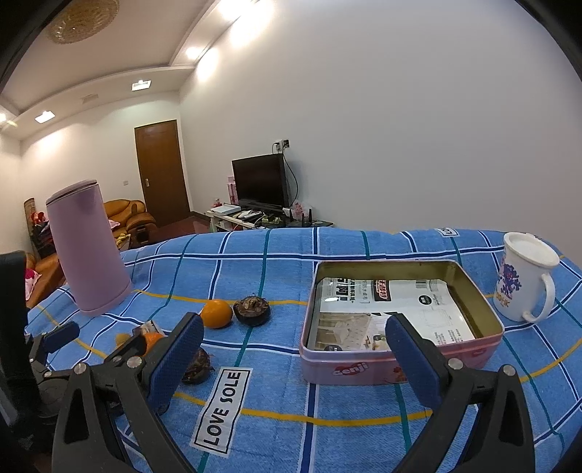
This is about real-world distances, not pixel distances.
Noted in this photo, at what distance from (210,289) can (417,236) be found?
0.34m

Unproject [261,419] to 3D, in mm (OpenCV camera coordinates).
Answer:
(-27, 138, 144)

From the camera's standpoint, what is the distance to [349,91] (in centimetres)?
113.3

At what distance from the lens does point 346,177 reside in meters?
1.42

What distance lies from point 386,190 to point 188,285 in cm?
124.3

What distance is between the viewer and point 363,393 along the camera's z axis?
16.3cm

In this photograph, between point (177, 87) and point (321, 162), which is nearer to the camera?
point (321, 162)

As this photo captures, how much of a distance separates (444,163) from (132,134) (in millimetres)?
4620

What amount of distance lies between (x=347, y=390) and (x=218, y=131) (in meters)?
3.01

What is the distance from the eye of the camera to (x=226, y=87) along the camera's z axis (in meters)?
2.06

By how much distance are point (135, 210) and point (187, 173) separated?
52.31 inches

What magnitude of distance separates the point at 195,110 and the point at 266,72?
1.92 m

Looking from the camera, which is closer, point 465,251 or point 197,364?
point 197,364

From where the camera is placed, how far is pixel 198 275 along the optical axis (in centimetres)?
34.2

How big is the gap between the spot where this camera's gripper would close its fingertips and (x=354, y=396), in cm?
10.9

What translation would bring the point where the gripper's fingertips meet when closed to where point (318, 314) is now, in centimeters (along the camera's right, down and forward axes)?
(2.9, 4.1, 13.6)

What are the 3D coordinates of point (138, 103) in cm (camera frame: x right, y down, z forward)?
(-295.3, -280.5, 276.1)

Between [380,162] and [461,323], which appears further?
[380,162]

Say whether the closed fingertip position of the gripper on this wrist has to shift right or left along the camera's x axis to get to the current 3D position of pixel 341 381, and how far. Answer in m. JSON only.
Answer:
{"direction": "right", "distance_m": 0.041}

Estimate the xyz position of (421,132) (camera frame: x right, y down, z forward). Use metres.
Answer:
(0.688, -0.643, 0.941)

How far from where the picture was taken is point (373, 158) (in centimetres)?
122.4

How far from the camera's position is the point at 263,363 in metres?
0.20

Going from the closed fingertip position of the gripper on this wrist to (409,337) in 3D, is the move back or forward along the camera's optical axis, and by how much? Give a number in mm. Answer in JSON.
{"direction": "back", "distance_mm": 46}

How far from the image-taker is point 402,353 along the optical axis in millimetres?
87

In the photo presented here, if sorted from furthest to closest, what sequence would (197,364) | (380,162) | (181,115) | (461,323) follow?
(181,115), (380,162), (461,323), (197,364)

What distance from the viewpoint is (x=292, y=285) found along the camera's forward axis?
0.32m

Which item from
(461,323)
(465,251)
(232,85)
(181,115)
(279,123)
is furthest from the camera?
(181,115)
